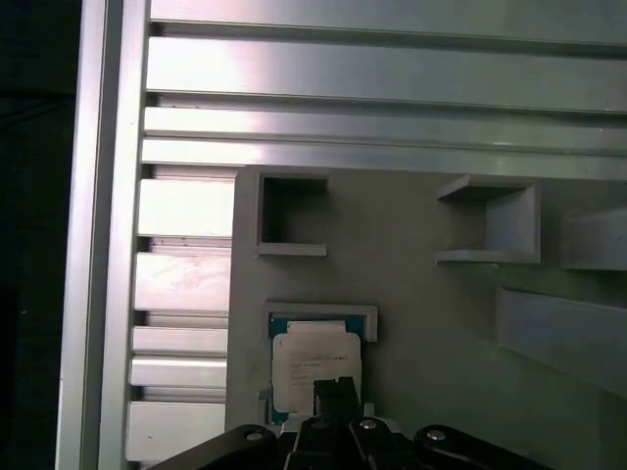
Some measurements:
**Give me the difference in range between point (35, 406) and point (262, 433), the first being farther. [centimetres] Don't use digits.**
ninety-one centimetres

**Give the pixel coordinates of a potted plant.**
potted plant not found

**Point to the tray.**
(421, 333)

